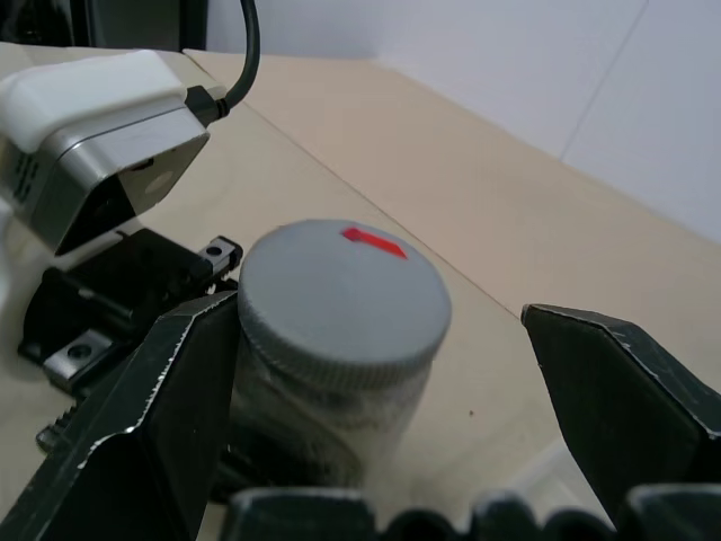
The spot at (332, 390) is how far from the lid seen at (344, 293)? [centimeters] Number only.
Answer: 2.0
From this vantage point, how far off is the lid seen at (344, 293)? [centimeters] Number only.
Answer: 9.2
Which would the camera see as farther away: the spot at (681, 211) or the spot at (524, 315)?
Answer: spot at (681, 211)
The spot at (311, 345) nearer to the lens than the spot at (594, 52)? Write 1 for yes and 0 for no.
Answer: 1
Judging by depth only, is the spot at (53, 86) nearer to the viewer than the spot at (621, 371)? Write 1 for yes and 0 for no.
Answer: 0
Tell me the distance from the viewpoint to the spot at (332, 390). [centimeters] Number only.
Answer: 9.2
